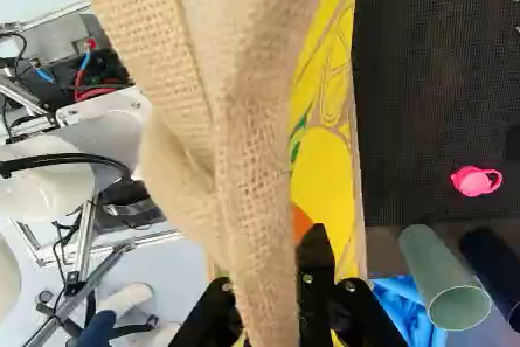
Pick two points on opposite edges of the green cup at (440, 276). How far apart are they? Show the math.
Physical span ≈ 8.2 cm
Opposite edges: (421, 293), (459, 261)
Span in the image = √((459 − 421)² + (293 − 261)²) = 50 px
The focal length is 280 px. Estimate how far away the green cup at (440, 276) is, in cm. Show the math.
Depth = focal length × physical span ÷ span in the image = 280 × 8.2 ÷ 50 = 45.9 cm
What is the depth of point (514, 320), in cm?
42.9
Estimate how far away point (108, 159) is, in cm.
45.5
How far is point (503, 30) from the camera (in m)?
0.431
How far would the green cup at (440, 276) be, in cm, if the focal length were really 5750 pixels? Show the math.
Depth = focal length × physical span ÷ span in the image = 5750 × 8.2 ÷ 50 = 943.0 cm
